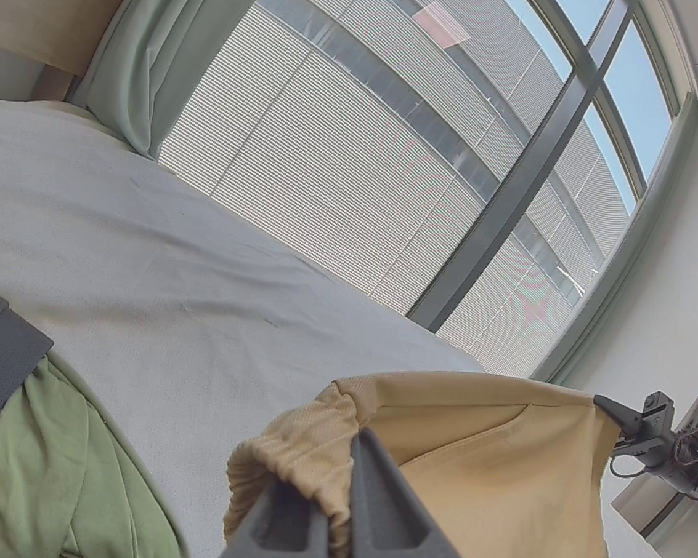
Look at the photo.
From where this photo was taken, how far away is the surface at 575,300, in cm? 172.6
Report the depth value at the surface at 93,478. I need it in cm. 10.4
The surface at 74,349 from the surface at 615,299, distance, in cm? 234.1
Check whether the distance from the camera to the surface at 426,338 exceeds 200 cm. No.
